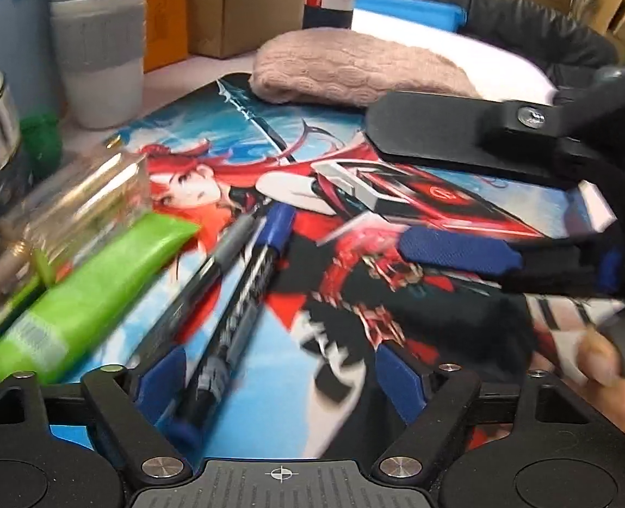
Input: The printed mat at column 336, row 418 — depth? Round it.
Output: Relative to the camera, the printed mat at column 336, row 418 sits at a depth of 6 inches.
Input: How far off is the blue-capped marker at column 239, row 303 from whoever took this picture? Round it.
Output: Along the camera's viewing axis, the blue-capped marker at column 239, row 303 is 7 inches out.
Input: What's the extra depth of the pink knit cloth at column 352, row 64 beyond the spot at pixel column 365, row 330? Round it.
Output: The pink knit cloth at column 352, row 64 sits deeper in the scene than the spot at pixel column 365, row 330, by 7 inches.
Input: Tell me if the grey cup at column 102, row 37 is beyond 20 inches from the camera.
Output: no
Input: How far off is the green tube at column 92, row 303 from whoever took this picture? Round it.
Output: The camera sees the green tube at column 92, row 303 at a depth of 6 inches.
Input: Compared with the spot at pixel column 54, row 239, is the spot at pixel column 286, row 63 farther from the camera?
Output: yes
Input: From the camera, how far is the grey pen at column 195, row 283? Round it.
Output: In camera coordinates, the grey pen at column 195, row 283 has a depth of 7 inches.
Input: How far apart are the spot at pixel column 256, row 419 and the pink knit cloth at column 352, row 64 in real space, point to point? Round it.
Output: The distance from the spot at pixel column 256, row 419 to the pink knit cloth at column 352, row 64 is 13 inches.
